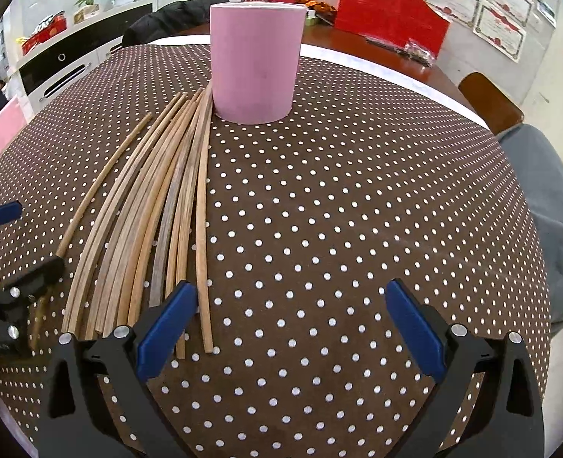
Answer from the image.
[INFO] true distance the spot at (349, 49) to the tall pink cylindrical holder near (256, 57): 16 inches
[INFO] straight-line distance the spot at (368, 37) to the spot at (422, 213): 32 inches
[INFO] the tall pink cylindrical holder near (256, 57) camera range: 6 inches
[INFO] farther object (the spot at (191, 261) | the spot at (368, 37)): the spot at (368, 37)
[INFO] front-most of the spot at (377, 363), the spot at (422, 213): the spot at (377, 363)
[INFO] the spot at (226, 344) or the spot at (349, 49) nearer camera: the spot at (226, 344)
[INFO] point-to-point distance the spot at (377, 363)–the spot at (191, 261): 5 inches
